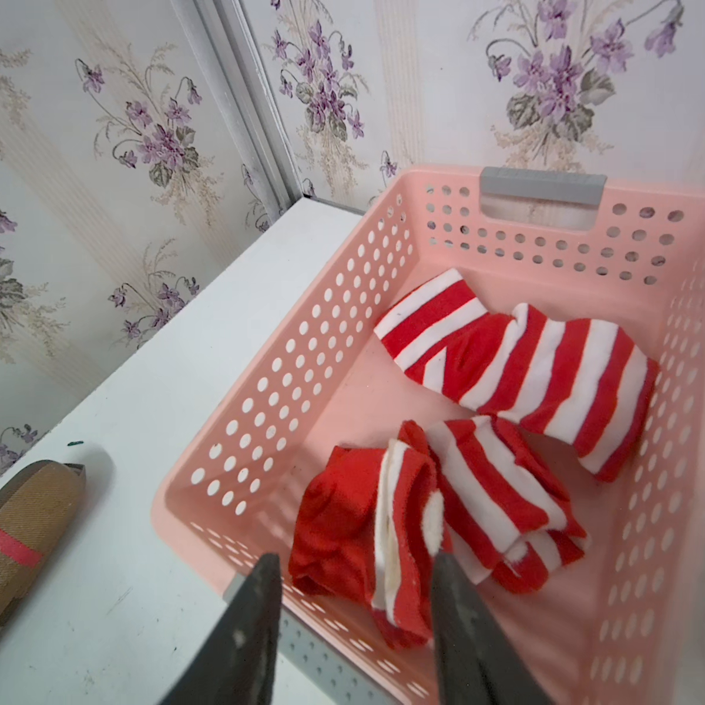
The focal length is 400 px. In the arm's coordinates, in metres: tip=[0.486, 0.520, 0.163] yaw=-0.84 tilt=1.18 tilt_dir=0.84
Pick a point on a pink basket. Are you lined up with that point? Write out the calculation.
Pink basket: pixel (330, 342)
Going straight down, the gripper lands at: (403, 629)
Offset right in the image ≈ -0.044 m
Offset up in the image ≈ 0.170 m
Image right, in the arm's axes = (cos(yaw), sin(yaw)) = (cos(-0.84), sin(-0.84)) = (0.667, -0.745)
Image up, in the arm's axes = (-sin(yaw), cos(yaw)) = (0.745, 0.667)
Move = offset right × image right + offset up × image up = -0.044 × (0.667, -0.745) + 0.170 × (0.745, 0.667) = (0.097, 0.146) m
Target = tip + move = (0.486, 0.520) + (0.097, 0.146) = (0.583, 0.666) m
Length of the move = √(0.097² + 0.146²) = 0.175 m
Lined up (within 0.02 m)? 0.175 ≥ 0.02, so no
